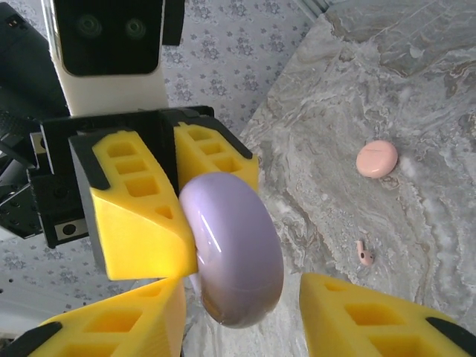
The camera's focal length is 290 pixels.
Input: distance gripper fingertips→the purple case at (235, 253)?
Output: The separation between the fingertips and the purple case at (235, 253) measures 20mm.
